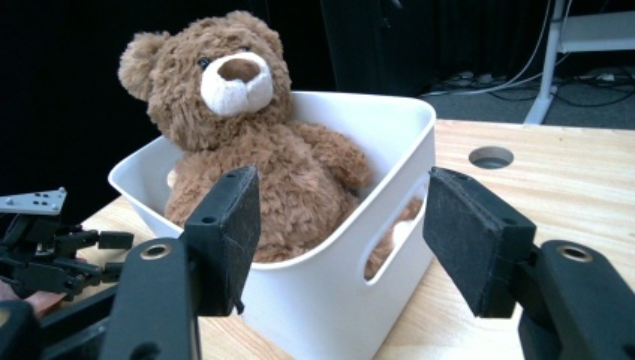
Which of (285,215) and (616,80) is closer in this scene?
(285,215)

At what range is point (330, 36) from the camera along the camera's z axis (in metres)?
1.46

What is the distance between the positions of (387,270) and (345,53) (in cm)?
144.8

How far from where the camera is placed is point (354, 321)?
20.2 cm

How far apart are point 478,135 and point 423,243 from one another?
0.26m

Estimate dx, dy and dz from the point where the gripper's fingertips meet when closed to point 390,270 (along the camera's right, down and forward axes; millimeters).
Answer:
(40, 55, 106)

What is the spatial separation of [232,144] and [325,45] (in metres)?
1.42

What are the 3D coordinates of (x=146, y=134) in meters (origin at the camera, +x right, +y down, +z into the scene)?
(-0.678, -0.180, 1.286)

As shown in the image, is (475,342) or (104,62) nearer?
(475,342)

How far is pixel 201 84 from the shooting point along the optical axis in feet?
0.86

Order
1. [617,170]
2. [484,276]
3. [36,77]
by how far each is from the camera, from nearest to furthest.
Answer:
[484,276], [617,170], [36,77]

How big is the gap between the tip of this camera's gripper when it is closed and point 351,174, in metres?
0.18

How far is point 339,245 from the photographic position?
0.16m

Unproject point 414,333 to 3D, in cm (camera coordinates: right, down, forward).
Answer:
(7.8, 12.3, 25.8)

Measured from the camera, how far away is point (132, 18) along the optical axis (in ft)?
3.60

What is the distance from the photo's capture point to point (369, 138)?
0.981 ft

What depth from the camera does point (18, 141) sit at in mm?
1013

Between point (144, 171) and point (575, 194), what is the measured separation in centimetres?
43.5

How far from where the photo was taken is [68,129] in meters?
1.10

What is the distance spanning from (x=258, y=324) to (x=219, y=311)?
0.656 ft

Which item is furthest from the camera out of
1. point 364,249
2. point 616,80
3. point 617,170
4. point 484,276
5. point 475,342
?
point 616,80

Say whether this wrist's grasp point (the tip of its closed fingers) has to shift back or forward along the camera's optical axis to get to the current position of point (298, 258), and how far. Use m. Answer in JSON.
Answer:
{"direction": "forward", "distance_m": 0.041}

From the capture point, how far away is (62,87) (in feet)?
3.46

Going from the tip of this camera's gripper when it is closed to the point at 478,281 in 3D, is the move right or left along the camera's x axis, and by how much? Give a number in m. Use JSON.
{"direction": "right", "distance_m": 0.029}

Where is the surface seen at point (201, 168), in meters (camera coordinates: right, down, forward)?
(-0.098, -0.009, 0.277)

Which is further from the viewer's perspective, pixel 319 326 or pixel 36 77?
pixel 36 77
